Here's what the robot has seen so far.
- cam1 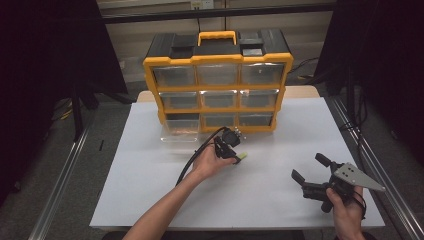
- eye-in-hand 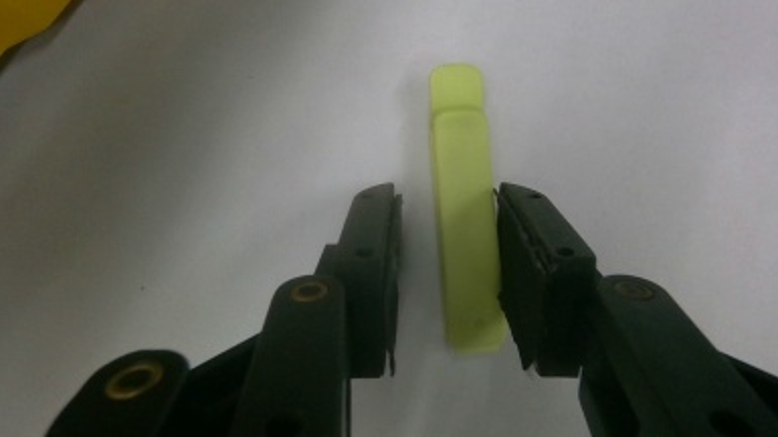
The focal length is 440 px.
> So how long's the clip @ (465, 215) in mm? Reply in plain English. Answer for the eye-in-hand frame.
Taking its longest dimension, the clip @ (465, 215) measures about 61 mm.
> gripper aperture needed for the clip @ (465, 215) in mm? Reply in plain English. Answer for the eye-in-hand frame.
A gripper closing on the clip @ (465, 215) needs an opening of about 12 mm.
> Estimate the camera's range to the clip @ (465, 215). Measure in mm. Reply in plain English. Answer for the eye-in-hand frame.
The clip @ (465, 215) has a depth from the camera of 90 mm.
